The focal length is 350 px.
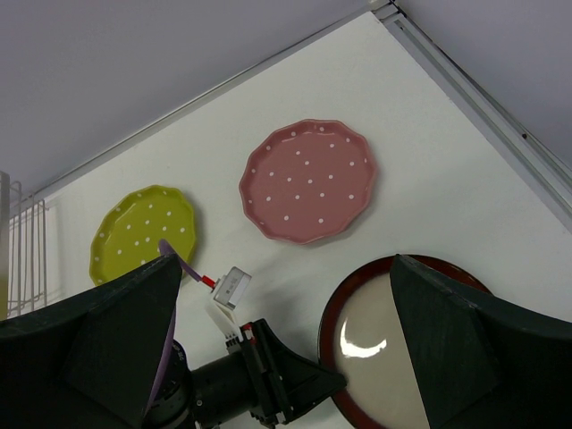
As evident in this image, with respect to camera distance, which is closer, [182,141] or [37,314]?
[37,314]

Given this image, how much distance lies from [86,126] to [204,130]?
219 mm

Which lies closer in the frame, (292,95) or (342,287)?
(342,287)

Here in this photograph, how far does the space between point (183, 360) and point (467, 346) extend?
0.270 metres

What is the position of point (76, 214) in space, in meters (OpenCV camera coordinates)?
(-0.379, 0.004, 0.641)

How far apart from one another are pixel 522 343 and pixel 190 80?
66.2cm

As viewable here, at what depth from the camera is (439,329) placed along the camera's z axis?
0.101m

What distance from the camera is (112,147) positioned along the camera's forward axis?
0.686m

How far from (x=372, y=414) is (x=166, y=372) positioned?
22.0 centimetres

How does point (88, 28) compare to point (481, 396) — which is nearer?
point (481, 396)

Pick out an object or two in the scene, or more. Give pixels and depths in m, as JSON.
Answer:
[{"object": "pink plate", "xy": [308, 179], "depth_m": 0.504}, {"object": "red-rimmed plate", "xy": [366, 332], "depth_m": 0.405}, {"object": "yellow-green plate", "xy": [144, 232], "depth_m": 0.561}]

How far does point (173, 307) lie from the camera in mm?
145

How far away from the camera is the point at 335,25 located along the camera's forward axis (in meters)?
0.628

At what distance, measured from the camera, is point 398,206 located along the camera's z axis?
453 millimetres

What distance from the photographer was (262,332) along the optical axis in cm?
35.6

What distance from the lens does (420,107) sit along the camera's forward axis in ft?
1.638

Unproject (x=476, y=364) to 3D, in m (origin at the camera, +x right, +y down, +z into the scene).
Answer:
(0.045, 0.035, 0.081)

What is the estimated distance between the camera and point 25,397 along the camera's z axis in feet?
0.209
